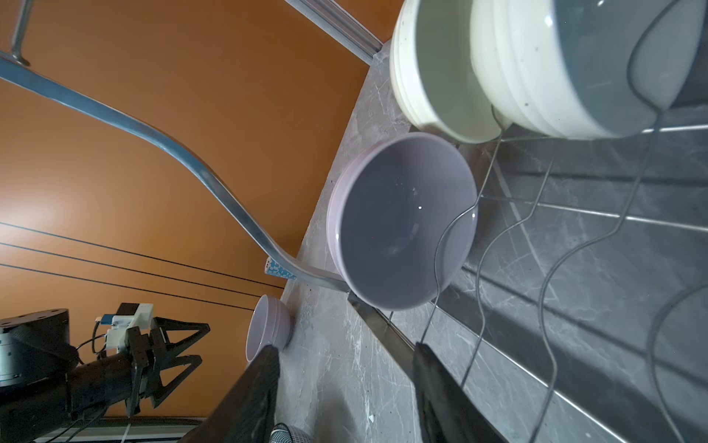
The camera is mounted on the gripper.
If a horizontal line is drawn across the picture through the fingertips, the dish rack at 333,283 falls above it.
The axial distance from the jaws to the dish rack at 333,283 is 11.6cm.
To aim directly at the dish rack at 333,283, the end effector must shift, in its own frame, down.
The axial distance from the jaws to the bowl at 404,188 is 12.9cm.
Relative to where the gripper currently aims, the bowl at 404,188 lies 4.6cm to the right and 1.6cm up.
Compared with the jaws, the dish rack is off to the left.
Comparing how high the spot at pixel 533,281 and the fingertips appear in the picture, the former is higher.
